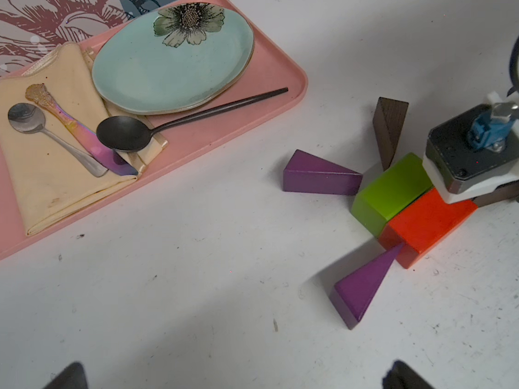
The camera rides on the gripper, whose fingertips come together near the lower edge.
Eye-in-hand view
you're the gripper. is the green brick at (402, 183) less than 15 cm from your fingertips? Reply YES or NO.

NO.

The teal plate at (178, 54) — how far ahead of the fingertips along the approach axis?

Approximately 0.37 m.

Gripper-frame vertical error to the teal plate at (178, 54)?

Up 0.06 m.

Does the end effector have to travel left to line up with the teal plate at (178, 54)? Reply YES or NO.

YES.

